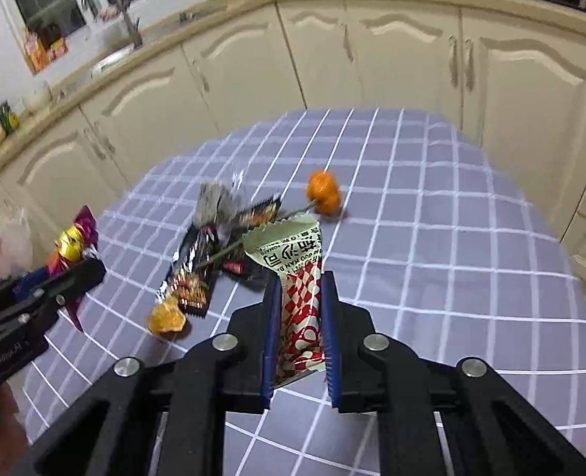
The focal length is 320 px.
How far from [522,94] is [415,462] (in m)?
0.79

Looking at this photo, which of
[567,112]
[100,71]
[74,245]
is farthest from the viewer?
[100,71]

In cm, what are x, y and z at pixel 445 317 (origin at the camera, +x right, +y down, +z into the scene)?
(10.4, 5.7, 19.7)

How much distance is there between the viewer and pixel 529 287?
184 millimetres

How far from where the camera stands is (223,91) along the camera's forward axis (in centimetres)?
113.5

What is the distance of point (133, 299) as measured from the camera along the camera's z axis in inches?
11.32

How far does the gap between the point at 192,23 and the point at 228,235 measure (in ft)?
3.48

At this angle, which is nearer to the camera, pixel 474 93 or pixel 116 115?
pixel 474 93

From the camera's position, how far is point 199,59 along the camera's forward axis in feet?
3.32

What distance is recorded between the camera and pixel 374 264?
24.3 centimetres

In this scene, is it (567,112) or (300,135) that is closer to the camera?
(300,135)

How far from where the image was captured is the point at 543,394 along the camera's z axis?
137 millimetres

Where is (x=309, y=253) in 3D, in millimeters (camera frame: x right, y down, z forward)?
(7, 6, 129)

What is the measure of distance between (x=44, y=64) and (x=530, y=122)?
1.94 meters

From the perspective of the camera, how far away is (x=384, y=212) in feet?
0.89

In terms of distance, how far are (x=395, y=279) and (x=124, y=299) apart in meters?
0.26

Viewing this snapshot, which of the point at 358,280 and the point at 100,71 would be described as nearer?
the point at 358,280

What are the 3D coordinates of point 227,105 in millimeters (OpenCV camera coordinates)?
(-265, -525, 1179)

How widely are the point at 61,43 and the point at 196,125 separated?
0.92 metres

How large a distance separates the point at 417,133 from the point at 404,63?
622mm

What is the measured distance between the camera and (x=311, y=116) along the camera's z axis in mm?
405

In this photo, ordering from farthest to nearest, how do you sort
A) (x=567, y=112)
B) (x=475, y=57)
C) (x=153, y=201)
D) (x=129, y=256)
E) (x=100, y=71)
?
(x=100, y=71), (x=475, y=57), (x=567, y=112), (x=153, y=201), (x=129, y=256)

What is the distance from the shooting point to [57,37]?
1.05 m
